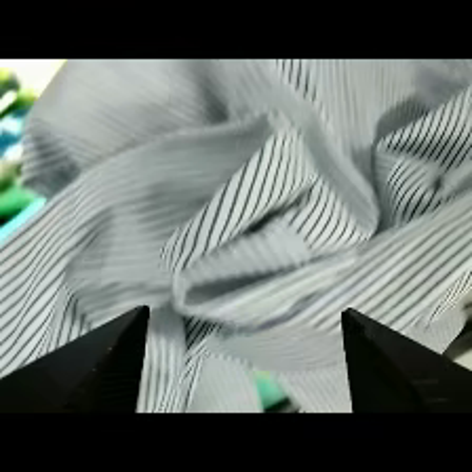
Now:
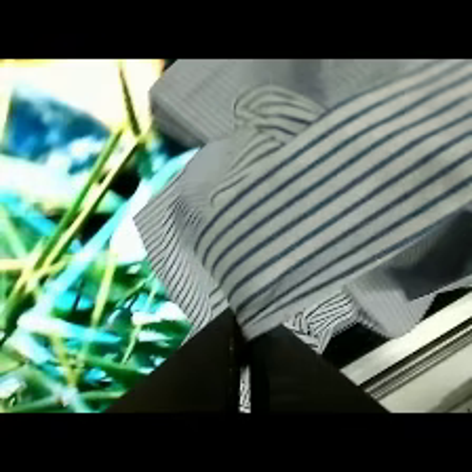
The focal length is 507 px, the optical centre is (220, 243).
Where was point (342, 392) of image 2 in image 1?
on the gripper
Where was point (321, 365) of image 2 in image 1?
on the gripper
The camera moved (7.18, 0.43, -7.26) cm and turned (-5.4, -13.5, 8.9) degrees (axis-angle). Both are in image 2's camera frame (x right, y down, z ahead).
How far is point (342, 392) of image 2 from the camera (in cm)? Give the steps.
Same point in image 1: it moves with the camera, so can't triangulate
Depth ≈ 10.7 cm
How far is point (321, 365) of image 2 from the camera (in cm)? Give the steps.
Same point in image 1: it moves with the camera, so can't triangulate
Depth ≈ 12.1 cm
